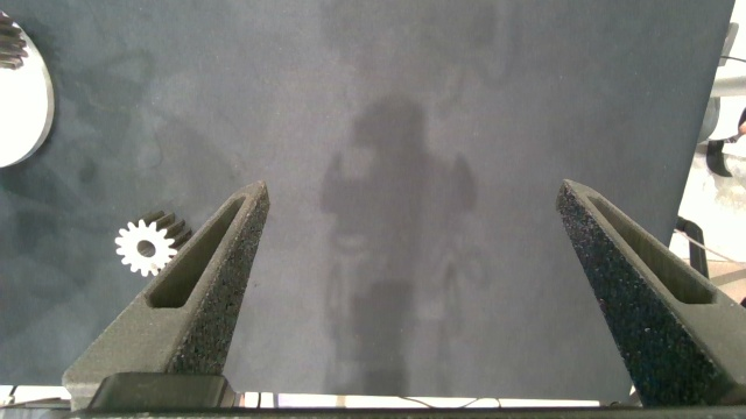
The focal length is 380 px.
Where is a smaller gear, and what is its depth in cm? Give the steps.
Location: (154, 236)
Edges: (125, 264), (174, 216)
Apparent size = sqrt((174 - 125)^2 + (264 - 216)^2) = 69 px
Physical size ≈ 5.6 cm
Depth = focal length * physical size / apparent size = 380 * 5.6 / 69 = 30.8 cm
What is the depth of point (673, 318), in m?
0.074
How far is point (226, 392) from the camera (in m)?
0.065
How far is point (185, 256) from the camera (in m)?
0.090
